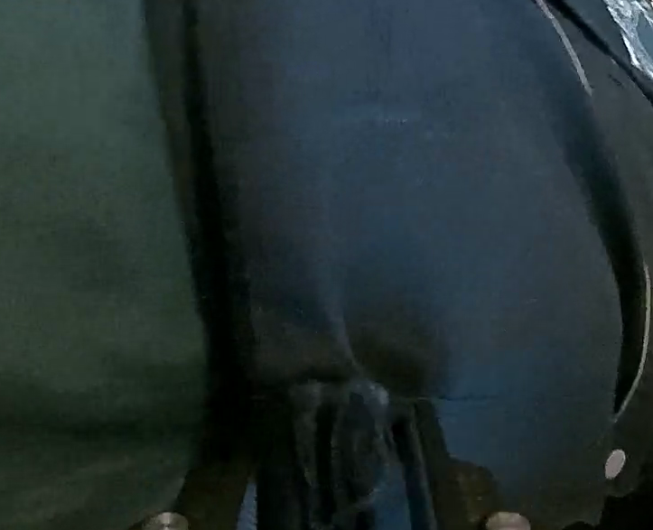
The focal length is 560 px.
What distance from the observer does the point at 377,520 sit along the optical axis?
0.10 m

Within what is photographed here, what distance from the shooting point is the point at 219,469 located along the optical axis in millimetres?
92

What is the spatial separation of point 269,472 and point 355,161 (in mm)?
72

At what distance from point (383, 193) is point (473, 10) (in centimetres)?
11.5

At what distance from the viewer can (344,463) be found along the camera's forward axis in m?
0.10

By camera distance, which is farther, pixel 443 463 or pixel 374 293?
pixel 374 293

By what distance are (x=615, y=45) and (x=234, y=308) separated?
43.9 centimetres

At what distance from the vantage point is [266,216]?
0.11 meters

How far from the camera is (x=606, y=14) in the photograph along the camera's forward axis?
0.46 metres

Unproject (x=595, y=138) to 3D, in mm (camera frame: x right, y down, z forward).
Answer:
(120, -58, 224)

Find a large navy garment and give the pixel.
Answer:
(392, 77)

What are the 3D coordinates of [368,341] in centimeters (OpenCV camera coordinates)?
(0.9, 1.7, 12.3)

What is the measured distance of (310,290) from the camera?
114 millimetres

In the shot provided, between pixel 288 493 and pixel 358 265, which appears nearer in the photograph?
pixel 288 493

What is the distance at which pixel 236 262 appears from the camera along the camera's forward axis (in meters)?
0.11

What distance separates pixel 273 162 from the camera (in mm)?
116

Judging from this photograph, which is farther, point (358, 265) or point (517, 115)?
point (517, 115)

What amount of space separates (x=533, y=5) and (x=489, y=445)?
0.22 metres
